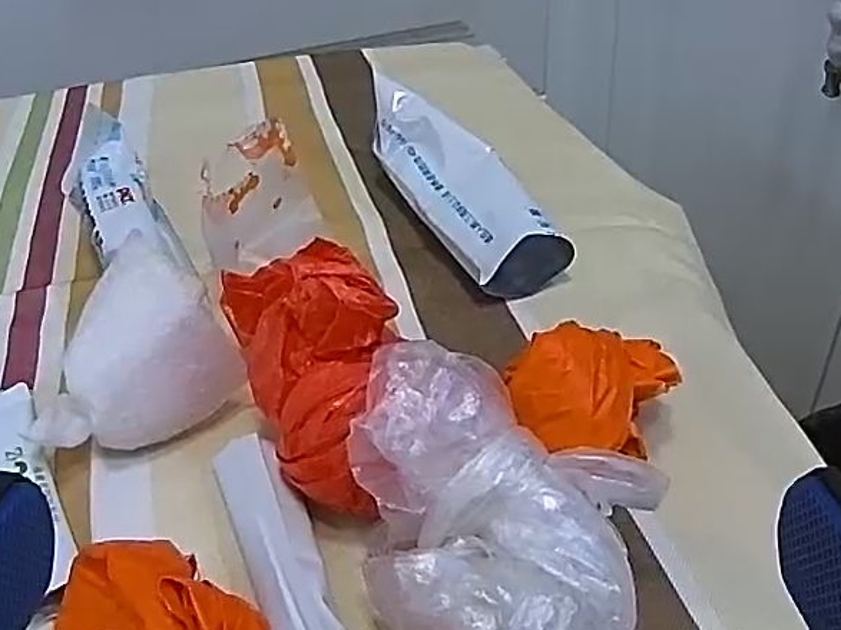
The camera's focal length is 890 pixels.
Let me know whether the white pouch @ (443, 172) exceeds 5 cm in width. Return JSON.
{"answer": false}

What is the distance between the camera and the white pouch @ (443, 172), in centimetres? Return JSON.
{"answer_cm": 32.7}

